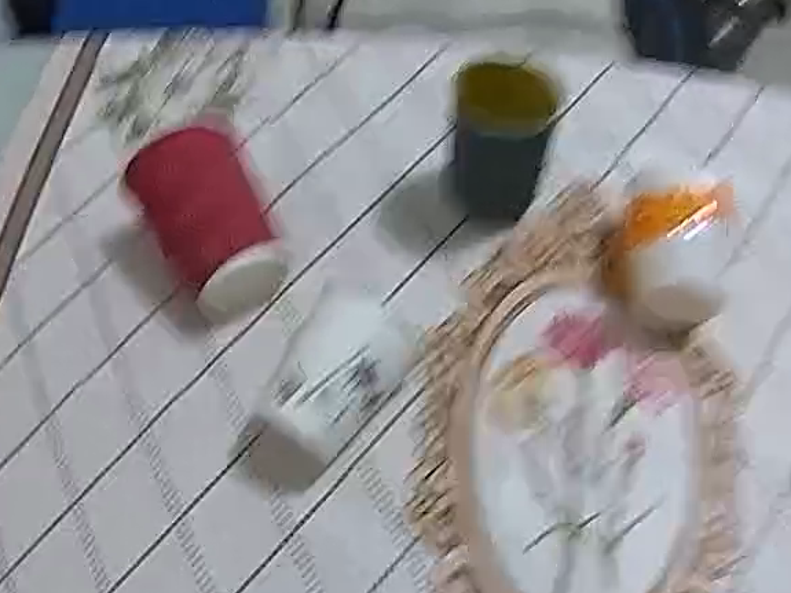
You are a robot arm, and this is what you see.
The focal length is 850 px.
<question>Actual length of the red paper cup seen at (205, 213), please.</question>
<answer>About 130 millimeters</answer>
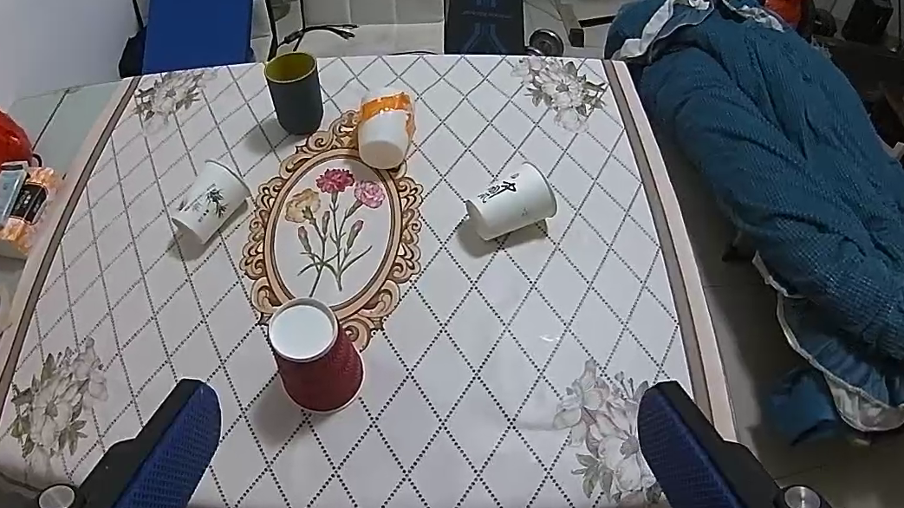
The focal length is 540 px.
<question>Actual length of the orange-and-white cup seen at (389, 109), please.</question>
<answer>About 106 millimeters</answer>
